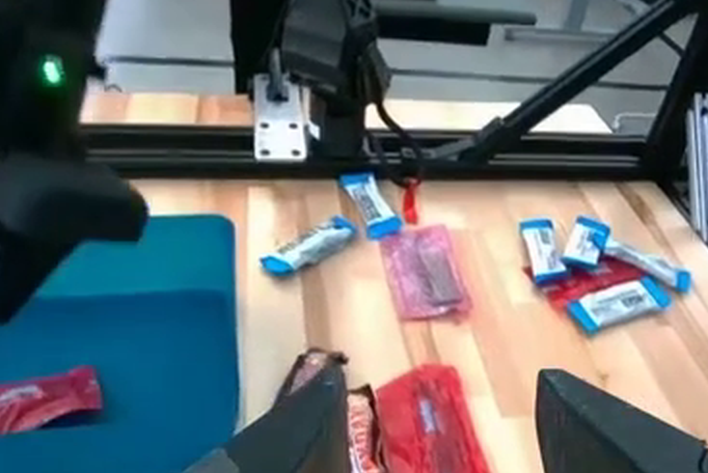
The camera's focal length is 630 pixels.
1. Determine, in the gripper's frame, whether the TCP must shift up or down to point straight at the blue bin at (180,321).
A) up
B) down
B) down
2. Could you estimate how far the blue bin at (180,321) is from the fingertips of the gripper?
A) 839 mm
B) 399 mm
B) 399 mm
